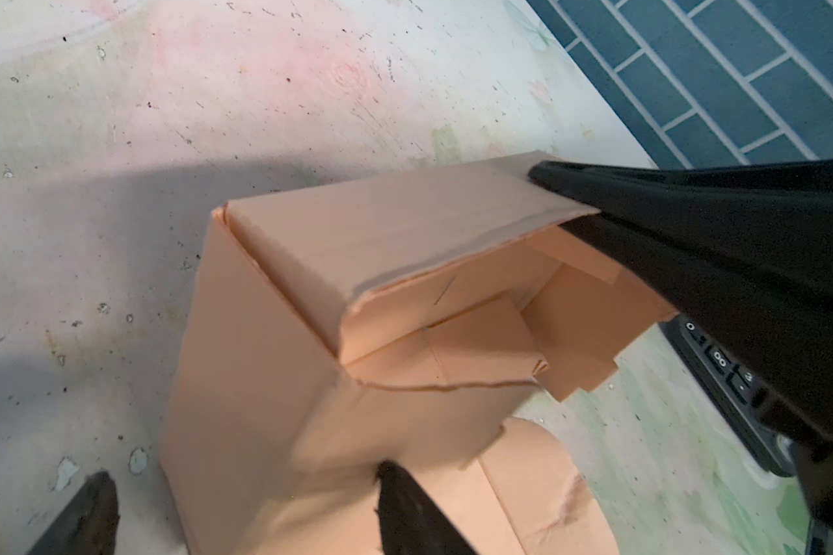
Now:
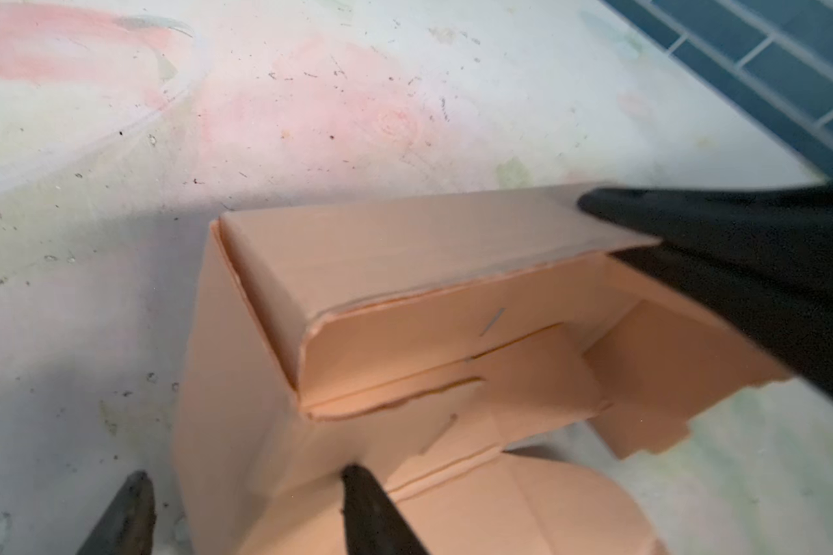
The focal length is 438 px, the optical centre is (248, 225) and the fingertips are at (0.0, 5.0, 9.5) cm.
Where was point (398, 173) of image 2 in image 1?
[349, 125]
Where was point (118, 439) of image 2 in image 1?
[67, 371]
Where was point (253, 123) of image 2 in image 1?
[211, 52]
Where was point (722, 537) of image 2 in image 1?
[582, 452]
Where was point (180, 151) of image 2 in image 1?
[132, 69]
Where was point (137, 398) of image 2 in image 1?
[88, 328]
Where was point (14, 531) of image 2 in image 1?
out of view
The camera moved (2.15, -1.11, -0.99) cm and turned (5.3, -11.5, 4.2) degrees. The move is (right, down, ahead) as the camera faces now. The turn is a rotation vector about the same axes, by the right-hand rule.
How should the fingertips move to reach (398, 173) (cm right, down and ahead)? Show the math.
Match in image 1: (349, 125)
Lens distortion: small
With the camera's turn undone = (349, 125) rotated by (-5.3, 11.5, -4.2) degrees = (438, 151)
Shift in x = 438 - 398 = 40 px
Pixels from centre = 438 - 248 = 190 px
Depth = (focal length * move right - pixels from centre * move ahead) / shift = (438 * 2.15 - 190 * (-0.99)) / 40 = (941.7 - (-188.1)) / 40 = 1129.8 / 40 = 28.2 cm
Right of the camera ≈ 9.7 cm
Down from the camera ≈ -3.1 cm
Offset = (right, down, depth) - fingertips = (9.7, -3.1, 28.2) - (0.0, 5.0, 9.5) = (9.7, -8.1, 18.7) cm
Between the fingers? no
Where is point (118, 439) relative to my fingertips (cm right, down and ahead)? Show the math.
Match in image 1: (67, 371)
Lens distortion: small
With the camera's turn undone = (67, 371) rotated by (-5.3, 11.5, -4.2) degrees = (171, 417)
Shift in x = 171 - 118 = 53 px
Pixels from centre = 171 - 248 = -77 px
Depth = (focal length * move right - pixels from centre * move ahead) / shift = (438 * 2.15 - (-77) * (-0.99)) / 53 = (941.7 - 76.23) / 53 = 865.47 / 53 = 16.3 cm
Right of the camera ≈ -4.8 cm
Down from the camera ≈ 7.4 cm
Offset = (right, down, depth) - fingertips = (-4.8, 7.4, 16.3) - (0.0, 5.0, 9.5) = (-4.8, 2.4, 6.8) cm
Between the fingers? no
